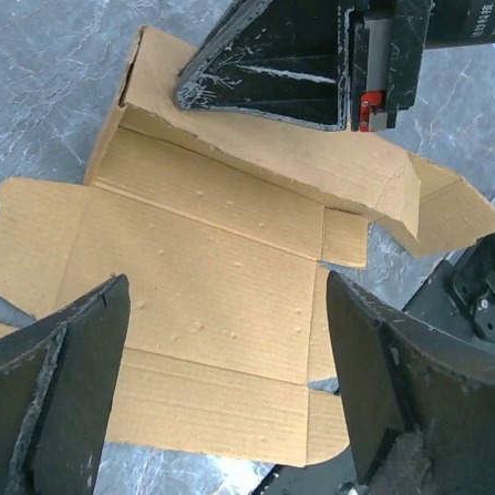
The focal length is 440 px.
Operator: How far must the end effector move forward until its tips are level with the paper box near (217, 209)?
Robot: Approximately 0.125 m.
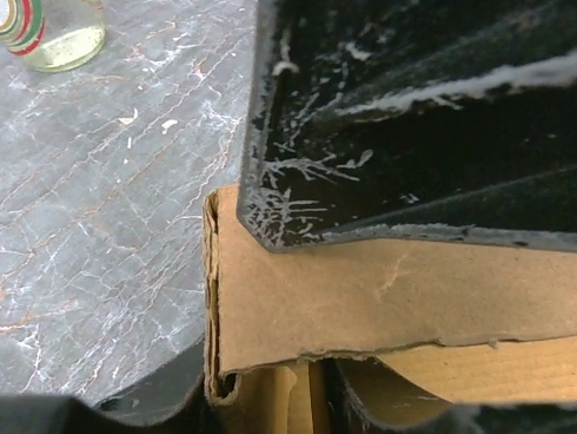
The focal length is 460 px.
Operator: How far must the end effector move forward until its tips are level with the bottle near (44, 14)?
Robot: Approximately 0.176 m.
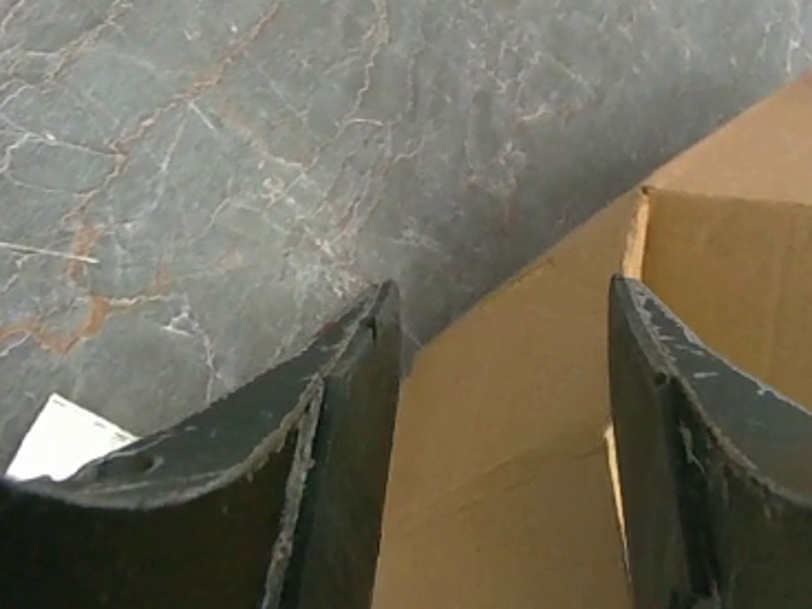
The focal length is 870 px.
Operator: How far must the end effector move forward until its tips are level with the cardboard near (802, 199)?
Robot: Approximately 0.021 m.
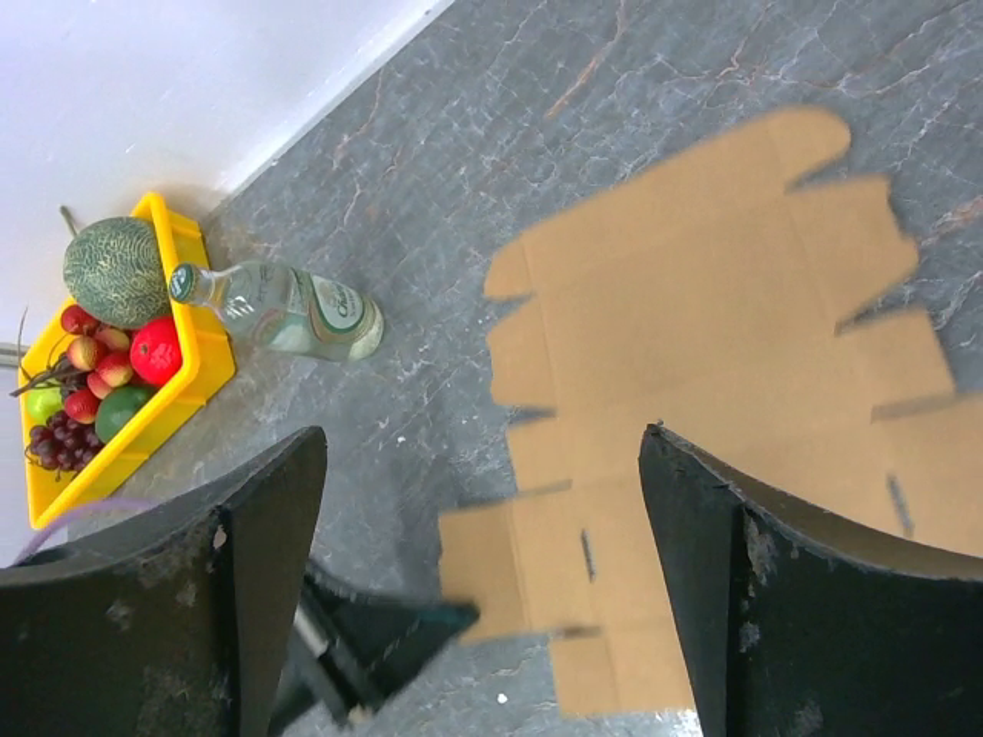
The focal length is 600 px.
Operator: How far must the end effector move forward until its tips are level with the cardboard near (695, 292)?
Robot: Approximately 0.192 m.
